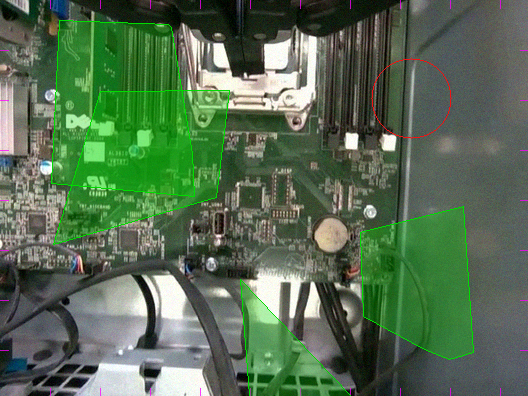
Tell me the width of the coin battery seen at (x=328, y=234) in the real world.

Best guess: 0.021 m.

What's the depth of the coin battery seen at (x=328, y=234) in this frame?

Close to 0.192 m.

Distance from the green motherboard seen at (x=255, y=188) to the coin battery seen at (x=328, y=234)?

approx 0.051 m

